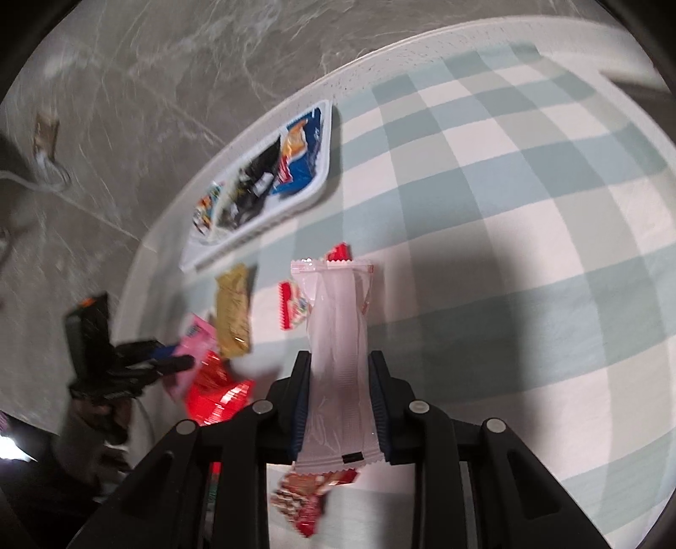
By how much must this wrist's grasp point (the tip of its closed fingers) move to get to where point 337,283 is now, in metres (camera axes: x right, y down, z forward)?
(-0.002, -0.041, 0.000)

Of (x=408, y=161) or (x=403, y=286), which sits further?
(x=408, y=161)

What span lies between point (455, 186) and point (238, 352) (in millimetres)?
232

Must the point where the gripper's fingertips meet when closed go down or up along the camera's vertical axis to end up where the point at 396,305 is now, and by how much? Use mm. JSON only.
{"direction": "up", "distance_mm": 28}

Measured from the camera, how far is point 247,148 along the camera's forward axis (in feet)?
1.210

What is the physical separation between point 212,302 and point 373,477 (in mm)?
272

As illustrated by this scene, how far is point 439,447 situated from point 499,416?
0.254ft

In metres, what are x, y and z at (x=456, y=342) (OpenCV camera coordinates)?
(0.066, 0.028, 0.133)

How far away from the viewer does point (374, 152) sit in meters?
0.231

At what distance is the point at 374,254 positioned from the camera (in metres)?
0.187

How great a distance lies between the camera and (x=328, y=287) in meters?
0.129

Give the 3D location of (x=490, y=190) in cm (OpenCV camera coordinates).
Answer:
(10.7, -7.2, 14.9)

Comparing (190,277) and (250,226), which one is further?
(190,277)

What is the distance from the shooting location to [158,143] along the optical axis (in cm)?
33.6

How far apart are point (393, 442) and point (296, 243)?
0.681 feet

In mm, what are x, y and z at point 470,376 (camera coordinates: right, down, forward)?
(71, 45, 122)

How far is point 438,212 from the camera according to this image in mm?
168

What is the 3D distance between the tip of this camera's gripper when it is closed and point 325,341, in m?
0.023

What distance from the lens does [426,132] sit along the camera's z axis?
0.661ft

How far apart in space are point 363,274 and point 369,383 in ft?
0.199

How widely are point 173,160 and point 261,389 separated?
46.3cm

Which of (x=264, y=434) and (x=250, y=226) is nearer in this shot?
(x=264, y=434)

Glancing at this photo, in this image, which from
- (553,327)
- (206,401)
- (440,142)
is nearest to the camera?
(553,327)

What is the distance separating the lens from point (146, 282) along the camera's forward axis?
23.20 inches

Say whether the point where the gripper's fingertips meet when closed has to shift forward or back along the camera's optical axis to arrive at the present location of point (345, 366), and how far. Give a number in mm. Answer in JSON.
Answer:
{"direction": "back", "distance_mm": 23}

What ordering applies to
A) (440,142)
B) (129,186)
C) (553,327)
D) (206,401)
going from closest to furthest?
(553,327) → (206,401) → (440,142) → (129,186)

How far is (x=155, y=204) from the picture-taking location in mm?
486
